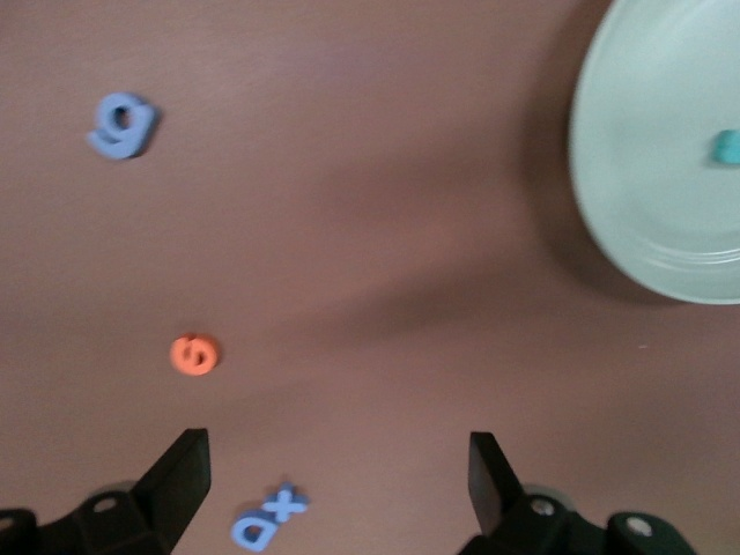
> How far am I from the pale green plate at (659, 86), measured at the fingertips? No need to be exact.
23 centimeters
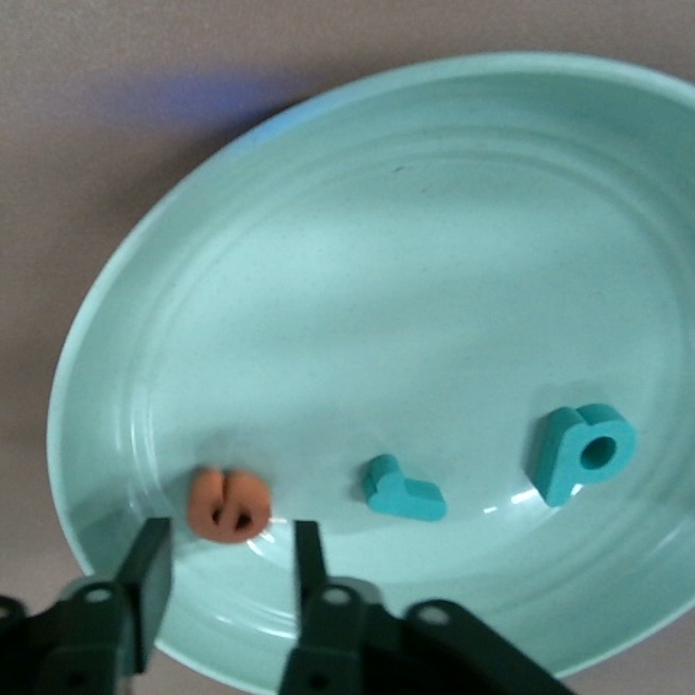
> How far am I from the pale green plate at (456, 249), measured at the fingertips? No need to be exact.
10 centimeters
